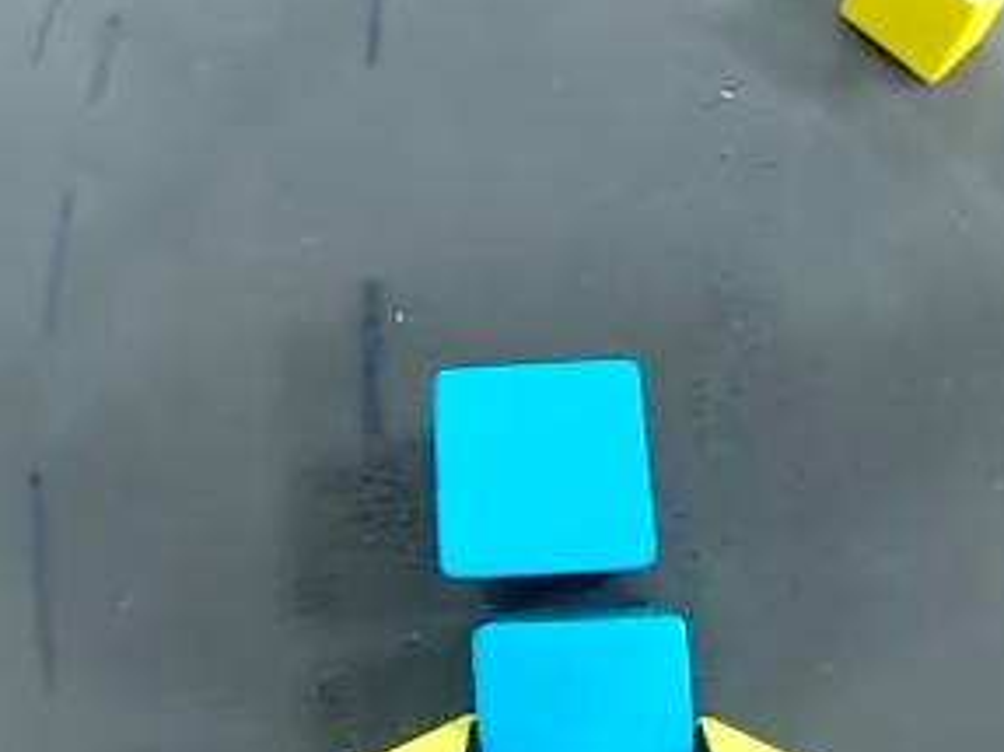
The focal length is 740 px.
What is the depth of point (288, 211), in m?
0.142
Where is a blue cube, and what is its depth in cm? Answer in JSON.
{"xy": [540, 442], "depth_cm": 10.3}
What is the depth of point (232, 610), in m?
0.127
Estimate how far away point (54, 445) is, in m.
0.132
